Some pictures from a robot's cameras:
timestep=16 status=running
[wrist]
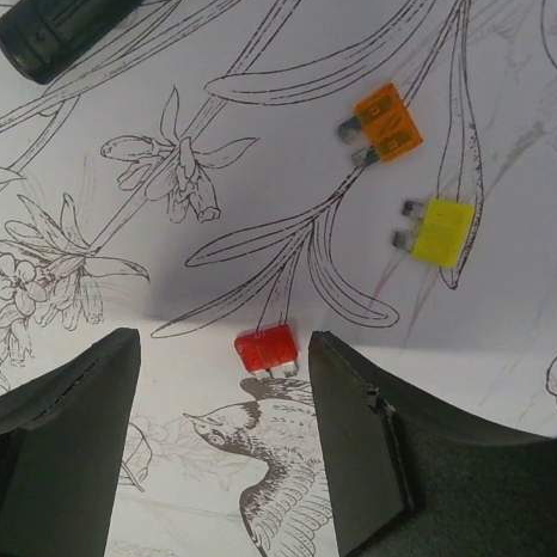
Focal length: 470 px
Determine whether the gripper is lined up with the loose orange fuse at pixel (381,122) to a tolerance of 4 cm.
No
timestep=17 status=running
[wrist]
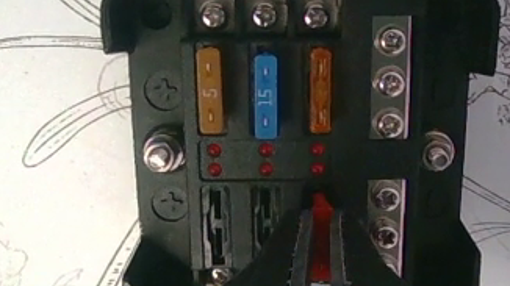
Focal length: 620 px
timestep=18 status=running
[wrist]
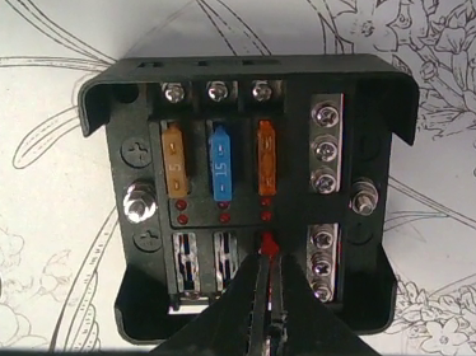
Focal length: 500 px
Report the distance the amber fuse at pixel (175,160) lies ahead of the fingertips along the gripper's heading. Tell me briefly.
Looks like 1.6 cm.
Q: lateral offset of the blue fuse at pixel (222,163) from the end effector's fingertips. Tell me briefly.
Approximately 0.9 cm left.
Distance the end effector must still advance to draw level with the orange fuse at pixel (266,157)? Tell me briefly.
Around 1.6 cm forward.
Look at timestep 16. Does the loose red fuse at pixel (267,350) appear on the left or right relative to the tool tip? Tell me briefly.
Right, that's it.
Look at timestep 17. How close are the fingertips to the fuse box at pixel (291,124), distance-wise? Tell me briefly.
approx 2.4 cm
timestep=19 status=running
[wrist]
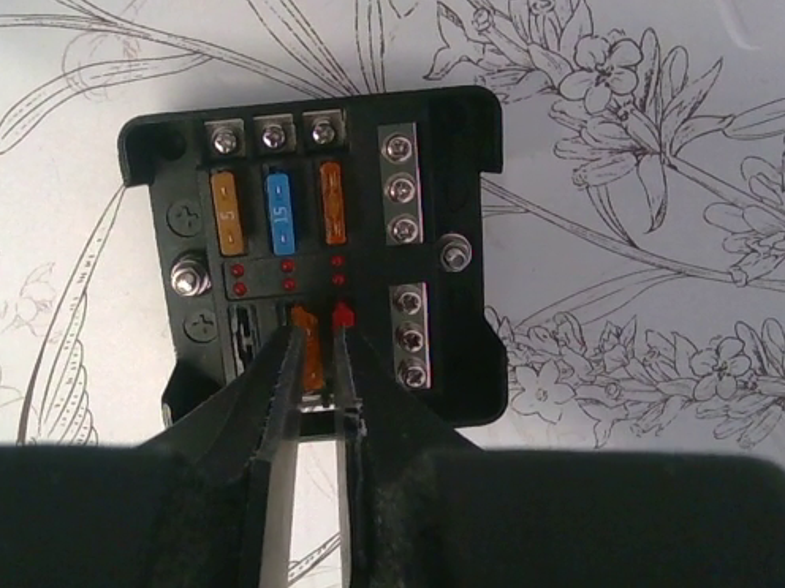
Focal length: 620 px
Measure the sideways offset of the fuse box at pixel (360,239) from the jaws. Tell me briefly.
Estimate: 1.4 cm right.
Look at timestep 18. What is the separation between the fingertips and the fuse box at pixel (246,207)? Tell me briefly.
The gap is 1.7 cm.
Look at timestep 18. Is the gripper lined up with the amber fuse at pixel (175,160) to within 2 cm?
No
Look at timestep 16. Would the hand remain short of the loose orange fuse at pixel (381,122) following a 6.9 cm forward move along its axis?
No
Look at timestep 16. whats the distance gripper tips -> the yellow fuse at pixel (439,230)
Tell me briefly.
Approximately 7.6 cm.
